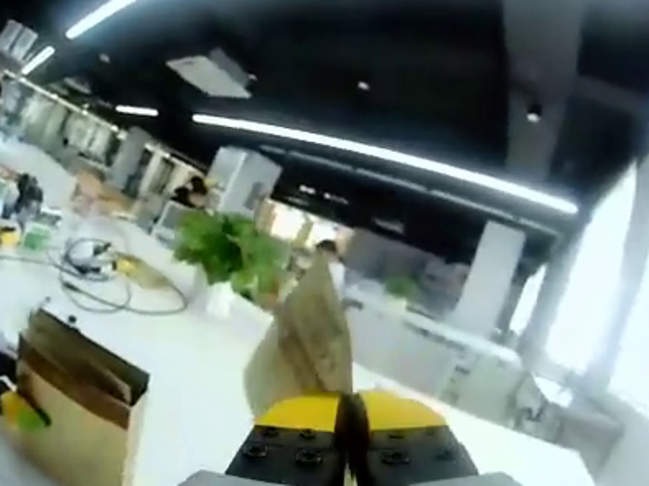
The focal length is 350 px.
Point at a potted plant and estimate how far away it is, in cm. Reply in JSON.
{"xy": [236, 257], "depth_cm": 95.3}
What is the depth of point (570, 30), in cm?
176.5
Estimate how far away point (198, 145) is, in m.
5.23
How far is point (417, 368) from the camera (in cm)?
122.4
